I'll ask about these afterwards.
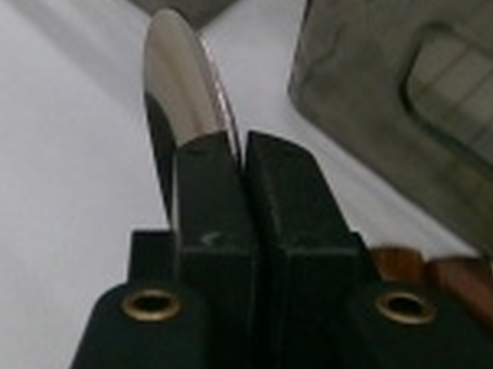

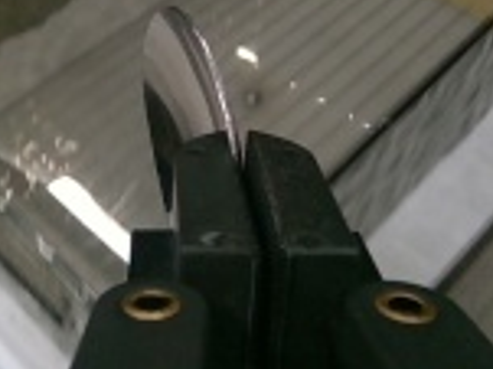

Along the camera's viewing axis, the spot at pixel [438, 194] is 28 cm out.
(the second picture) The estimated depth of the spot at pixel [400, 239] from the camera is 27 cm.
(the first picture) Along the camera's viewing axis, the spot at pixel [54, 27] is 22 cm out.
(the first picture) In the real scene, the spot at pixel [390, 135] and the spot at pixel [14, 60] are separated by 12 cm, point to point.
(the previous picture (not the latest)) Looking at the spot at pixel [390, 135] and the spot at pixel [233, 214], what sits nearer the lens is the spot at pixel [233, 214].
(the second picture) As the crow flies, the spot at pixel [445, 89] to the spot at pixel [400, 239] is 6 cm.
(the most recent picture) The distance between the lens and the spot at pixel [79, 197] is 27 cm.
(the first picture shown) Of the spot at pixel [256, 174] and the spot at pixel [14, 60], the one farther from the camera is the spot at pixel [14, 60].
